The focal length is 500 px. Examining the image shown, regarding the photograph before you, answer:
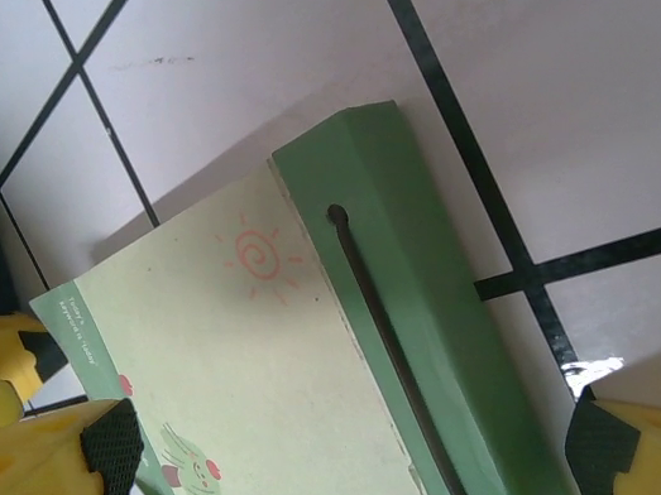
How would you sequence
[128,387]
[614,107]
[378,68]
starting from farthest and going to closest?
1. [128,387]
2. [378,68]
3. [614,107]

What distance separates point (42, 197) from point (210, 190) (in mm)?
101

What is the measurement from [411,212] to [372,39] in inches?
1.31

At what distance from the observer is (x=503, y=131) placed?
0.269ft

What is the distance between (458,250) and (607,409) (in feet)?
0.119

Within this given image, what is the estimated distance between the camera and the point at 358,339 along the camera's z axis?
93 mm

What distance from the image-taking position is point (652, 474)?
2.76 inches

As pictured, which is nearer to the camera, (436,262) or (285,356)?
(436,262)

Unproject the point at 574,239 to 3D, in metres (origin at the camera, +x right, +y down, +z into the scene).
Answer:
(0.040, -0.001, 0.081)

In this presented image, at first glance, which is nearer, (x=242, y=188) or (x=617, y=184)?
(x=617, y=184)

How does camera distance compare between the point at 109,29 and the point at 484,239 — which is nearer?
the point at 484,239

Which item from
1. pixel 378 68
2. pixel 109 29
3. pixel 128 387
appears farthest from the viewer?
pixel 128 387

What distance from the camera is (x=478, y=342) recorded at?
0.089 meters

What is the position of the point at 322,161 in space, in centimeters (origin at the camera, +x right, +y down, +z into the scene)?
(-0.1, -1.5, 8.5)

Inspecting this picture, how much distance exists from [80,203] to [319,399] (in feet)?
0.398

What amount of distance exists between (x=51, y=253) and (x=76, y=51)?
0.299 feet

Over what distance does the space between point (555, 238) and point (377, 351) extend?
0.121ft

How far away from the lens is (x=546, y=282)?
86mm

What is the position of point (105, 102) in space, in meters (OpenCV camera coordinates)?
(-0.067, -0.043, 0.148)

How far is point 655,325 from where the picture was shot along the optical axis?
78 mm

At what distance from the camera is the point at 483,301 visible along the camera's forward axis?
0.310 ft

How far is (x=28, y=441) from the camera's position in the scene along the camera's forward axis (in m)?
0.074

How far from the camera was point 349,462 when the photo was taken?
107 mm
